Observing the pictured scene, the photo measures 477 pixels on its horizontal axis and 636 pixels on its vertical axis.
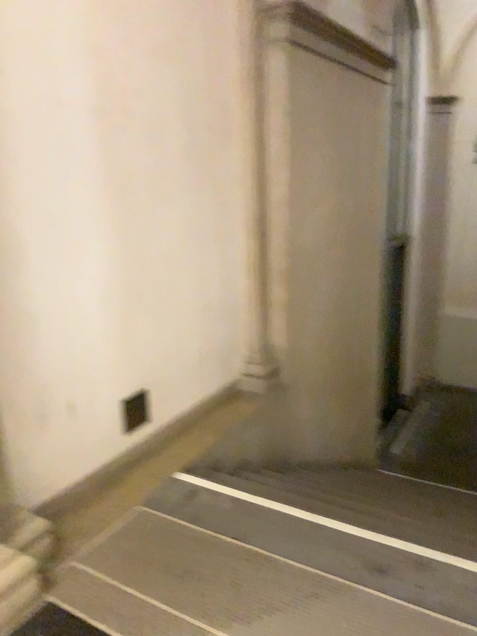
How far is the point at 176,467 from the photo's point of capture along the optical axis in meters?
2.94

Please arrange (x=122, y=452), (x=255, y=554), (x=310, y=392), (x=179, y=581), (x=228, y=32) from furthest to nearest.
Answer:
(x=310, y=392)
(x=228, y=32)
(x=122, y=452)
(x=255, y=554)
(x=179, y=581)

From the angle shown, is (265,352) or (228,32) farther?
(265,352)

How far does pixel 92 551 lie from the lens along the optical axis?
88.8 inches

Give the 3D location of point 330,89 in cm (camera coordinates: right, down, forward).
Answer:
(69, -172, 404)

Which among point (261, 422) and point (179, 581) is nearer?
point (179, 581)

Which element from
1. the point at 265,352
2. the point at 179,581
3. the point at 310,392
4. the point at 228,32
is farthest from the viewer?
the point at 310,392

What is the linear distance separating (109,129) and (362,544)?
87.0 inches

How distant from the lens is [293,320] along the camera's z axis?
3924mm

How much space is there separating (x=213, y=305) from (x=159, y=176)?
3.12 feet

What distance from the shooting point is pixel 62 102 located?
91.0 inches

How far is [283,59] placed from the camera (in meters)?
3.49

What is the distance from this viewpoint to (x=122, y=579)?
2094mm

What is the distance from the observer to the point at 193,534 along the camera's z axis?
234cm

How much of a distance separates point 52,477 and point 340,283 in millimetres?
2853

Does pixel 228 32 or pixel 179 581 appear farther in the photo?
pixel 228 32

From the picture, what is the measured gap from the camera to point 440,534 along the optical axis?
2.56 meters

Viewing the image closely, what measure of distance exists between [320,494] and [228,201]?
197cm

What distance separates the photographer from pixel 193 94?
122 inches

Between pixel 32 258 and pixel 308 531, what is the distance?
168 cm

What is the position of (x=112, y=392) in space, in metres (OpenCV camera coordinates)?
(-0.67, 0.40, 2.78)

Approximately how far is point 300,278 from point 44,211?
208 cm

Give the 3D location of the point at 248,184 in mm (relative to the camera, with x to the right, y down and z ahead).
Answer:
(61, -906, 3641)
